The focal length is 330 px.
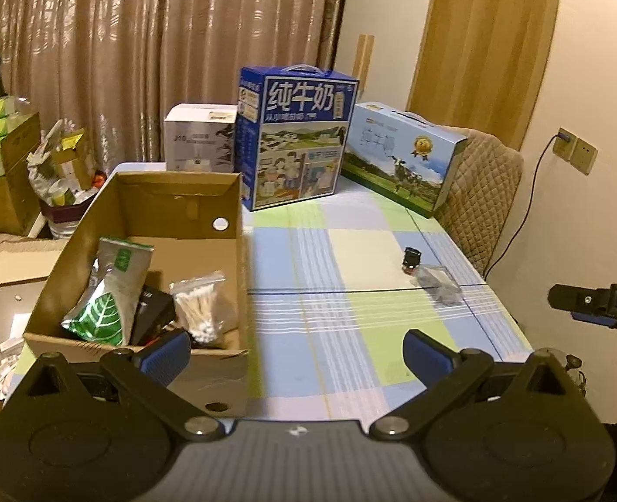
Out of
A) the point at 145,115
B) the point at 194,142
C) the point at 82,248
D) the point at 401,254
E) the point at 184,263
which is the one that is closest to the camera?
the point at 82,248

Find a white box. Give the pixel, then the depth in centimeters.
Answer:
(199, 138), 54.6 centimeters

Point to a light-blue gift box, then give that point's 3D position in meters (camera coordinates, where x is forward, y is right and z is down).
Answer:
[402,157], at (0.718, 0.221, -0.217)

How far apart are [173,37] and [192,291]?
53.69 inches

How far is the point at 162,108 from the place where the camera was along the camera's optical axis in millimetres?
1347

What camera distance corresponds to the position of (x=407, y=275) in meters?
0.565

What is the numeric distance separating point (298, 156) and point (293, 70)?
0.171 meters

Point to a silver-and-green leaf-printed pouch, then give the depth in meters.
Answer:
(108, 297), 0.304 meters

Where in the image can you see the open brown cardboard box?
(236, 256)

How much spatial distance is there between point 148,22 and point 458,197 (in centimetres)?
146.7

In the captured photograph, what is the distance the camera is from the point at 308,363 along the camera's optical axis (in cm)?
39.1

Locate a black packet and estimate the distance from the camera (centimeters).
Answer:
[154,310], 35.3 centimeters

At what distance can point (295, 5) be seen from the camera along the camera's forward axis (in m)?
1.186

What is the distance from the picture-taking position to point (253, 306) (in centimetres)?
45.1

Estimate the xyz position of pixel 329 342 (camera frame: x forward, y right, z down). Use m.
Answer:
(0.423, 0.028, 0.122)

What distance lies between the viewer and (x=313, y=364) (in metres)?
0.389

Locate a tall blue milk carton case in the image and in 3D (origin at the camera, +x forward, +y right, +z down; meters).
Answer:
(298,135), at (0.592, -0.019, -0.218)

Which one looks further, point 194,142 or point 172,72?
point 172,72

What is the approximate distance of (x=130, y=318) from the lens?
31.8 centimetres

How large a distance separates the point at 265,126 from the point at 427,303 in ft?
1.348

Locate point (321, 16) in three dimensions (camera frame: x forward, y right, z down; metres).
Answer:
(1.202, 0.068, -1.067)

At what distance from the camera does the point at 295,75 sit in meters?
0.514

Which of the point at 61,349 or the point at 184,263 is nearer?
the point at 61,349
